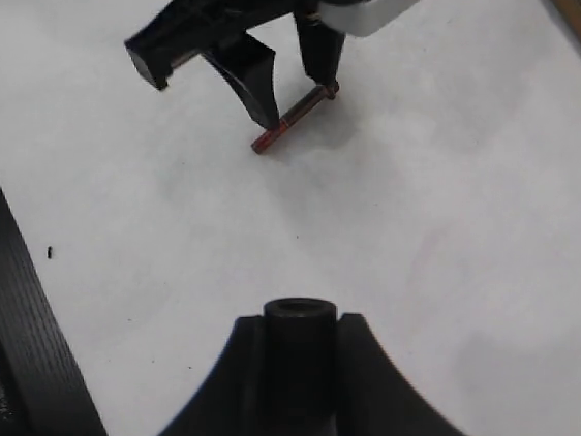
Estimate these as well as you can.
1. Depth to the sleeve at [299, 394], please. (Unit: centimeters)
About 11.0 centimeters
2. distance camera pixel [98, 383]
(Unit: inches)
About 12.7 inches
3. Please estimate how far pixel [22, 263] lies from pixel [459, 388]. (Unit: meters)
About 0.284 meters
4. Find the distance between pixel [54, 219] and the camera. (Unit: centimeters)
About 34.1 centimeters
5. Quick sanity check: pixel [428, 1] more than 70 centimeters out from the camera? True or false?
False
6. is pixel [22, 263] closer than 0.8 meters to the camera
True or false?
True
